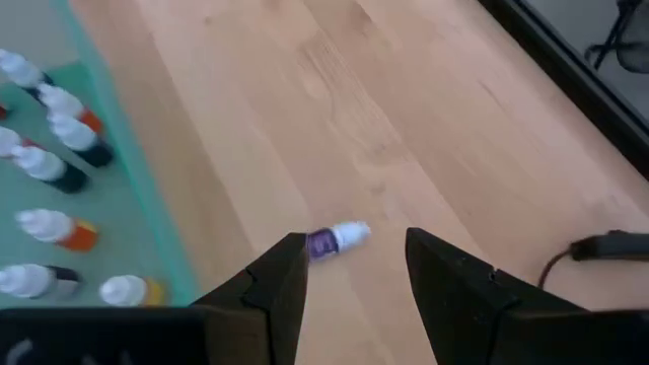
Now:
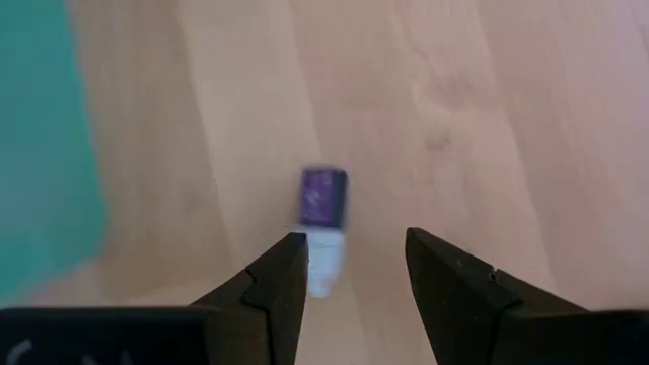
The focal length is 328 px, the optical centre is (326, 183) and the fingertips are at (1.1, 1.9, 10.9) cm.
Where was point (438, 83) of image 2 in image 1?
[367, 152]
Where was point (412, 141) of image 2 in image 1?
[361, 190]
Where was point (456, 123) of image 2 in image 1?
[386, 173]
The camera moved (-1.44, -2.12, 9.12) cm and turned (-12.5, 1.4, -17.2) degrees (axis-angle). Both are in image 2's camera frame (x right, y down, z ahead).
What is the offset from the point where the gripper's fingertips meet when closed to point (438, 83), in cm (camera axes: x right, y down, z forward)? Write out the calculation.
Same point in image 1: (367, 152)
Lens distortion: small
With the camera's turn undone = (367, 152) rotated by (12.5, -1.4, 17.2) degrees = (379, 92)
Disparity in x = 379 − 438 = -59 px
Pixels from centre = 379 − 326 = 53 px
Depth = (focal length × move right − pixels from centre × move ahead) ÷ disparity = (328 × (-1.44) − 53 × 9.12) ÷ (-59) = (-472.32 − 483.36) ÷ (-59) = -955.68 ÷ (-59) = 16.2 cm
Right of the camera = (x − centre x) × depth ÷ focal length = (438 − 326) × 16.2 ÷ 328 = 5.5 cm
Down from the camera = (y − centre y) × depth ÷ focal length = (83 − 183) × 16.2 ÷ 328 = -4.9 cm
Offset = (right, down, depth) − fingertips = (5.5, -4.9, 16.2) − (1.1, 1.9, 10.9) = (4.4, -6.8, 5.3) cm
If I closed now, would that point be between the fingertips? no
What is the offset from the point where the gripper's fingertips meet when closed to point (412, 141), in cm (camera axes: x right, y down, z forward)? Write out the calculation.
Same point in image 1: (361, 190)
Lens distortion: small
With the camera's turn undone = (361, 190) rotated by (12.5, -1.4, 17.2) degrees = (361, 128)
Disparity in x = 361 − 412 = -51 px
Pixels from centre = 361 − 326 = 35 px
Depth = (focal length × move right − pixels from centre × move ahead) ÷ disparity = (328 × (-1.44) − 35 × 9.12) ÷ (-51) = (-472.32 − 319.2) ÷ (-51) = -791.52 ÷ (-51) = 15.5 cm
Right of the camera = (x − centre x) × depth ÷ focal length = (412 − 326) × 15.5 ÷ 328 = 4.1 cm
Down from the camera = (y − centre y) × depth ÷ focal length = (141 − 183) × 15.5 ÷ 328 = -2.0 cm
Offset = (right, down, depth) − fingertips = (4.1, -2.0, 15.5) − (1.1, 1.9, 10.9) = (3.0, -3.9, 4.6) cm
If I closed now, would that point be between the fingertips? no
